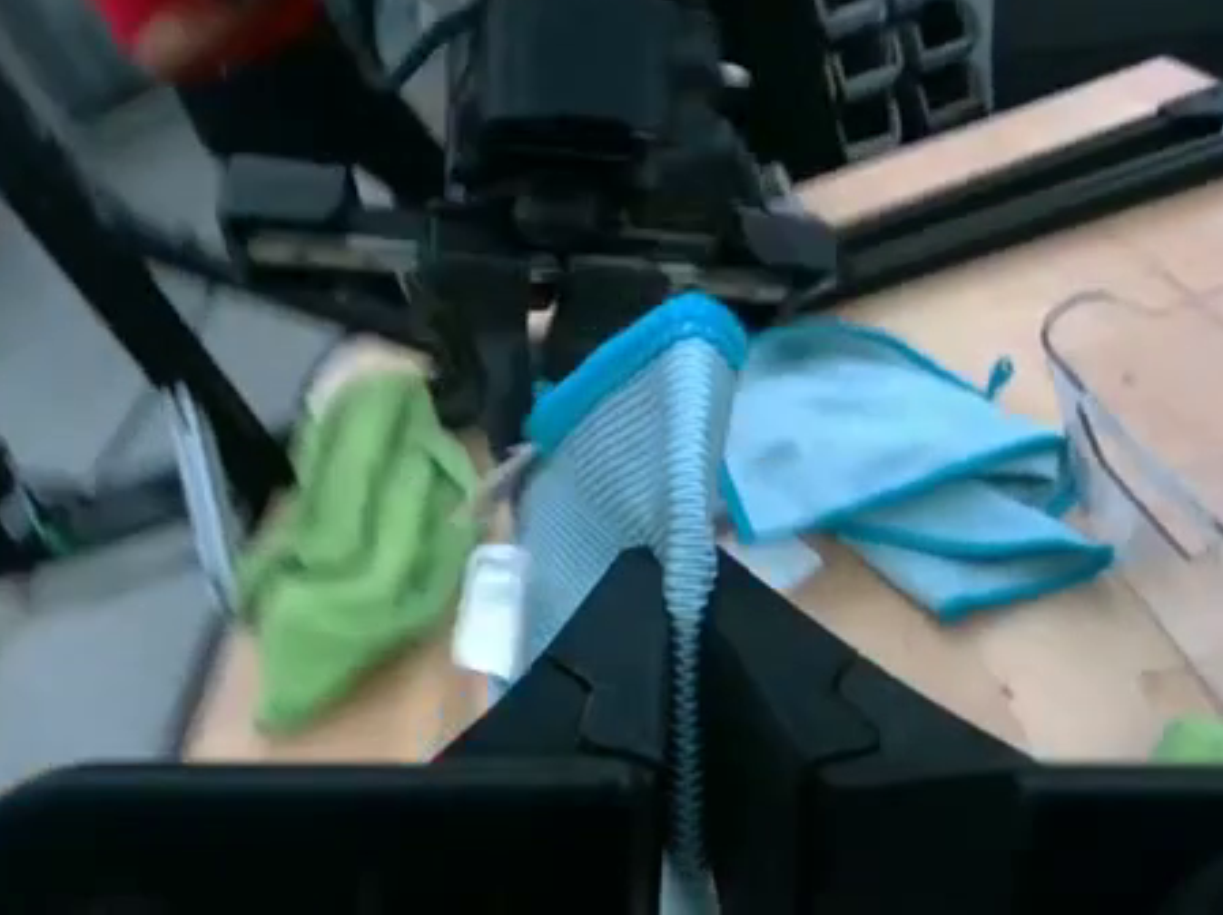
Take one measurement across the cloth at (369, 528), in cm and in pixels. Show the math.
True size ≈ 23.5 cm
Edge pixels: (276, 729), (430, 400)
Size in pixels = √((430 − 276)² + (729 − 400)²) = 363 px
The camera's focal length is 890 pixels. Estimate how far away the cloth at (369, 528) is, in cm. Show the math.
Depth = focal length × true size / size in pixels = 890 × 23.5 / 363 = 57.6 cm
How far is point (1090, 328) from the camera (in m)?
0.49
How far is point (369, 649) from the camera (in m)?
0.48
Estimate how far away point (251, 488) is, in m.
0.65
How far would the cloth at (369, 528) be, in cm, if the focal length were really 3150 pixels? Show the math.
Depth = focal length × true size / size in pixels = 3150 × 23.5 / 363 = 203.9 cm
